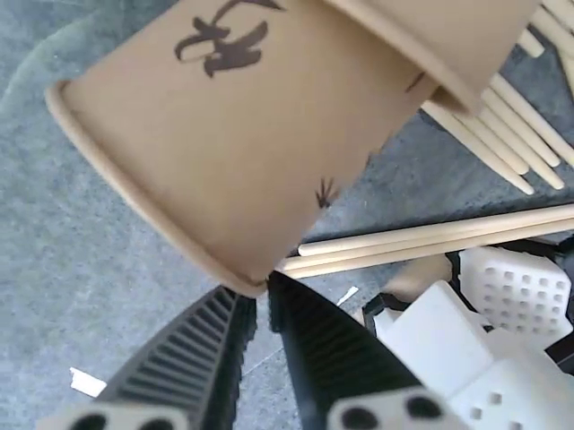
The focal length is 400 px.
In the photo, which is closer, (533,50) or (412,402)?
(412,402)

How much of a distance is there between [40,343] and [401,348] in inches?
7.02

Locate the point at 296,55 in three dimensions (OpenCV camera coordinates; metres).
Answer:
(0.002, -0.035, 0.090)

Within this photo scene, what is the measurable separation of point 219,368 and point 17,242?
13.6 cm

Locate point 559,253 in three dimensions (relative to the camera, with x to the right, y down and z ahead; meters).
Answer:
(0.143, 0.020, 0.212)

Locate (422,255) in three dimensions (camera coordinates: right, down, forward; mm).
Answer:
(68, 19, 200)

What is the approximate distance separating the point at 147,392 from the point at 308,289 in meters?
0.054

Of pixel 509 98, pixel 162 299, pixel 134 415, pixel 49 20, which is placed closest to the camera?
pixel 134 415

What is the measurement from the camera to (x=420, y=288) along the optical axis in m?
0.217

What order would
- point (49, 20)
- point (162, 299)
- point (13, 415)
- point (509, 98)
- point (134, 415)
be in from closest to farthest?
point (134, 415), point (49, 20), point (509, 98), point (162, 299), point (13, 415)

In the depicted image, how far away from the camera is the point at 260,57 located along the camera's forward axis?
89 millimetres

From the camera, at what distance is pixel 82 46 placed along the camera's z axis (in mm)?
141

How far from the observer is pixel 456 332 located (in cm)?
16.9

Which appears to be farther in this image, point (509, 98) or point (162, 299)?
point (162, 299)

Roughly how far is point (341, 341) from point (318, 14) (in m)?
0.075

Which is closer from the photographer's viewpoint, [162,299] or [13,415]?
[162,299]

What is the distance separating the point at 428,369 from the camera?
17.2 centimetres

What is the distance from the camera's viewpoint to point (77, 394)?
0.226 meters

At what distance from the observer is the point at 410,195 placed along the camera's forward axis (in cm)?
18.7

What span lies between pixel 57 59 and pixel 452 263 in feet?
0.648

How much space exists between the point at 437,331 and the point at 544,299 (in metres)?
0.071

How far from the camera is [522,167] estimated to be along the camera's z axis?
7.13 inches

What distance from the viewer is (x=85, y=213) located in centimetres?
17.3
